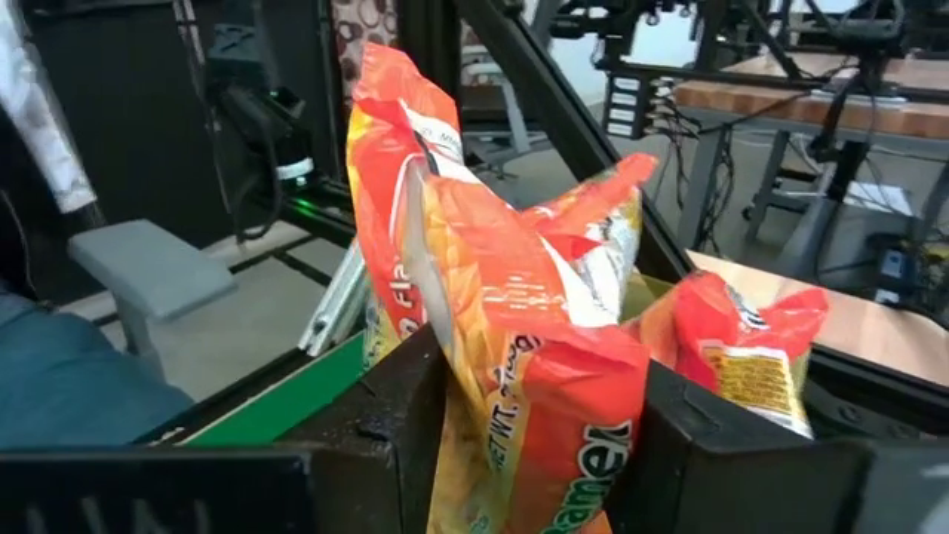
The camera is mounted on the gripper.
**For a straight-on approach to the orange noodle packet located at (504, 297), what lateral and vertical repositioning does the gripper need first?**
Left by 0.005 m, then up by 0.023 m.

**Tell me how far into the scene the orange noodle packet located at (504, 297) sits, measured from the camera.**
Approx. 0.079 m.

